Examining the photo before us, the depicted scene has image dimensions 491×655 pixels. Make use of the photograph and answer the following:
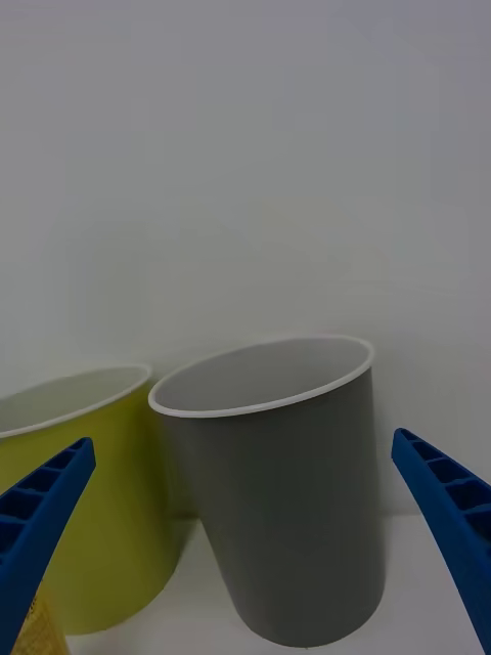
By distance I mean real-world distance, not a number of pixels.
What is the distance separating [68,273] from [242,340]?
0.818 ft

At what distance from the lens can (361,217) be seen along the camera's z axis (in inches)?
16.53

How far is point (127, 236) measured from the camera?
0.49 meters

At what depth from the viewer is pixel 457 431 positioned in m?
0.45

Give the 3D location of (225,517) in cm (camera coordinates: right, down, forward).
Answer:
(-1.5, 15.4, 32.6)

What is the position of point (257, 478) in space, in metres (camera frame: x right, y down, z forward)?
(0.010, 0.113, 0.302)

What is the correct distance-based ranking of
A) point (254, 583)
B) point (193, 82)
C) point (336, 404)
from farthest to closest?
point (193, 82), point (254, 583), point (336, 404)

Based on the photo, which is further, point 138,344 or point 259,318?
point 138,344

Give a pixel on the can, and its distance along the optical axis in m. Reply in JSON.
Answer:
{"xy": [47, 626], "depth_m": 0.259}

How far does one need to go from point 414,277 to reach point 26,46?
20.61 inches

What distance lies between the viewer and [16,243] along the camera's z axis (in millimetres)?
535

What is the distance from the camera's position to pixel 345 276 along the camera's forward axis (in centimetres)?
43.7

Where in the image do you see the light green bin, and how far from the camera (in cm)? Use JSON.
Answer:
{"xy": [123, 511], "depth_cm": 39.7}

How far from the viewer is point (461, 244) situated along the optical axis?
15.81 inches

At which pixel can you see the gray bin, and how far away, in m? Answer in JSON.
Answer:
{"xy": [297, 511], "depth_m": 0.310}

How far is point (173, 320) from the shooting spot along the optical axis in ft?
1.64

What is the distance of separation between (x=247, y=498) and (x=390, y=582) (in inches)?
7.86

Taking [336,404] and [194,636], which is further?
[194,636]

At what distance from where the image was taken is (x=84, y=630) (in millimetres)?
406

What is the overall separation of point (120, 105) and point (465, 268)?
421mm
